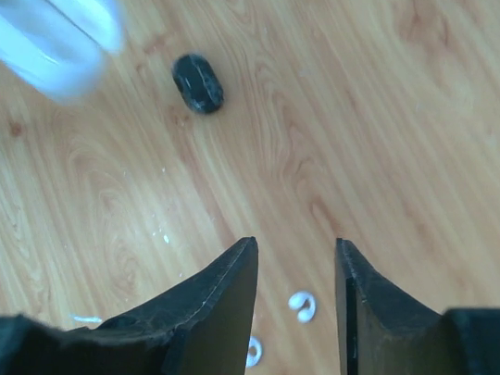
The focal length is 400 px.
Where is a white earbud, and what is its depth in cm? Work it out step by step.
Location: (302, 299)
Edge pixels: (295, 293), (312, 318)
Span in the image = sqrt((312 - 295)^2 + (318 - 293)^2) = 30 px
Actual span ≈ 2.9 cm
Depth = focal length * actual span / span in the image = 400 * 2.9 / 30 = 38.7 cm
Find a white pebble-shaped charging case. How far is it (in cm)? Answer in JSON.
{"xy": [45, 24], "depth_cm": 14.8}
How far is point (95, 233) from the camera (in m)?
0.393
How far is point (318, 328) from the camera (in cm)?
38.0
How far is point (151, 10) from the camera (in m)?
0.432
